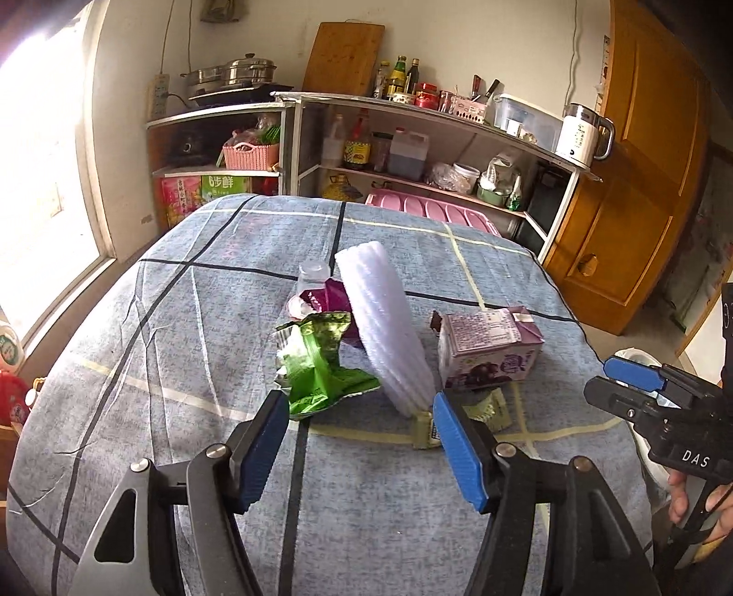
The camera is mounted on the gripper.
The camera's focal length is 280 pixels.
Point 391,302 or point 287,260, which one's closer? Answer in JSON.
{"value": "point 391,302"}

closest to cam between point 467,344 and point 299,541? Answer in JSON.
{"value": "point 299,541"}

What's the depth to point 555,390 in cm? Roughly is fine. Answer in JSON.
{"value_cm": 21}

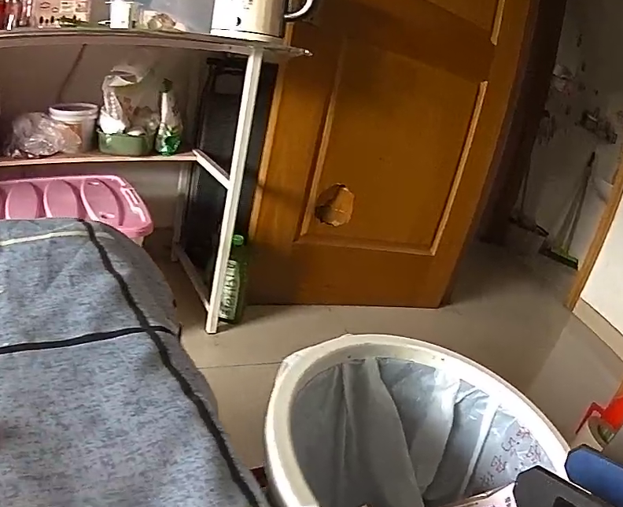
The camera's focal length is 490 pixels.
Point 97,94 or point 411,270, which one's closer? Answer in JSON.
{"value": "point 97,94"}

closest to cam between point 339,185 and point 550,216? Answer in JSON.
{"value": "point 339,185"}

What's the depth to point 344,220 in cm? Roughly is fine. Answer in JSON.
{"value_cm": 139}

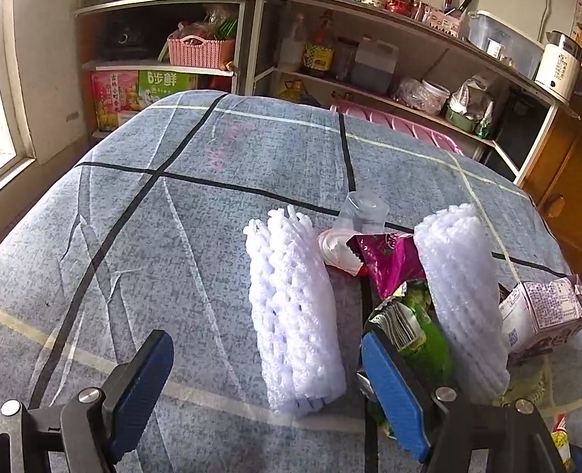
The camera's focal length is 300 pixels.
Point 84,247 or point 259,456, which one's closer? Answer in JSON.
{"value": "point 259,456"}

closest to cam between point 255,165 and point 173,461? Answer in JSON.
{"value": "point 173,461"}

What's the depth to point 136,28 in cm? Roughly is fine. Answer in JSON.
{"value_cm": 83}

